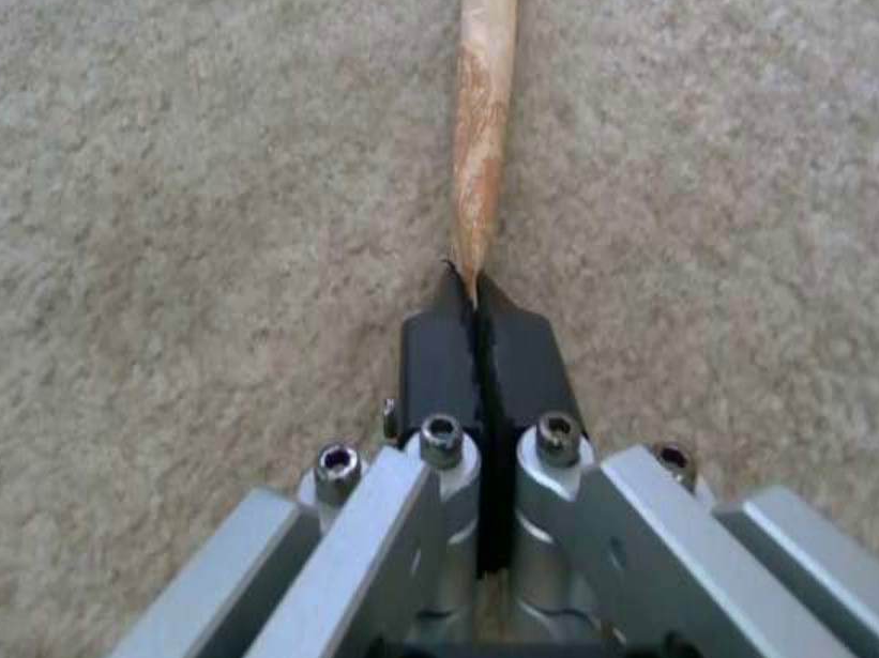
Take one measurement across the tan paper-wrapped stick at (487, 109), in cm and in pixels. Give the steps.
Actual span ≈ 1.4 cm
Edges: (456, 108), (506, 111)
Apparent span = √((506 - 456)² + (111 - 108)²) = 50 px
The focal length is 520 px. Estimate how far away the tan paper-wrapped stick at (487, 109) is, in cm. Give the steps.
Distance = focal length · actual span / apparent span = 520 · 1.4 / 50 = 14.6 cm
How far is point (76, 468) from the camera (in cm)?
11.7
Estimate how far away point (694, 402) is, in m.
0.11
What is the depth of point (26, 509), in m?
0.11
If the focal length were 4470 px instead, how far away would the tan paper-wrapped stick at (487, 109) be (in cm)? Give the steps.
Distance = focal length · actual span / apparent span = 4470 · 1.4 / 50 = 125.2 cm
